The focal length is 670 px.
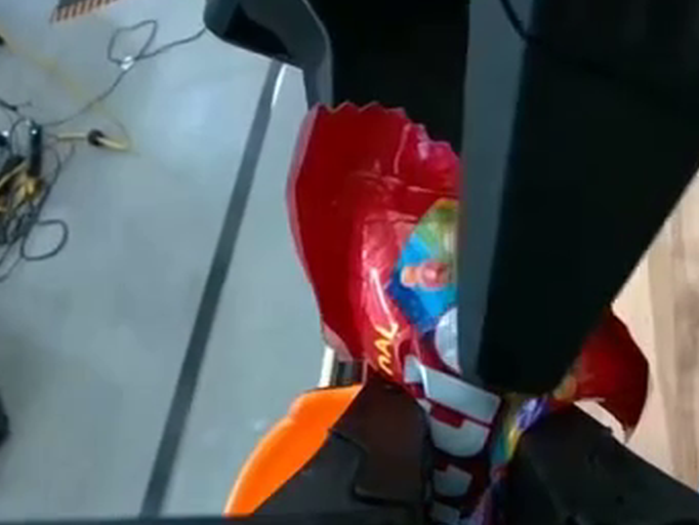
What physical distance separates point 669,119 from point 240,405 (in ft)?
5.58

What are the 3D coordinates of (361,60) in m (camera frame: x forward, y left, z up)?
(0.121, -0.002, 0.037)

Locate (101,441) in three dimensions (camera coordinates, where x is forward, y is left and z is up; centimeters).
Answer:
(191.5, 69.7, -50.7)

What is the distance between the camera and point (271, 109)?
215.5 centimetres

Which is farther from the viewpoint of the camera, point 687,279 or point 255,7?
point 687,279

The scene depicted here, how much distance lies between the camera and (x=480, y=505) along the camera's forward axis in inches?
3.20

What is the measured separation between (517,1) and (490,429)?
48mm

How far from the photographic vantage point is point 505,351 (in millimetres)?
70

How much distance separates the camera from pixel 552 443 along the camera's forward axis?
71 mm

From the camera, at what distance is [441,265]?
9.4cm

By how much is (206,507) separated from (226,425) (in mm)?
199

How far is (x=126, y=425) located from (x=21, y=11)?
8.844 ft

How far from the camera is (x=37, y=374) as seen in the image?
2201mm

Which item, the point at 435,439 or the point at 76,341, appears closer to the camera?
the point at 435,439

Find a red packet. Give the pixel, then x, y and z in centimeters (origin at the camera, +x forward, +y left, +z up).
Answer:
[417, 308], at (9.2, -1.0, -0.6)

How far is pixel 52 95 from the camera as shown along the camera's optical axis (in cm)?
298.7

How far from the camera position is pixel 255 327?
1782 mm

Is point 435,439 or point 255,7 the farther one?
point 255,7
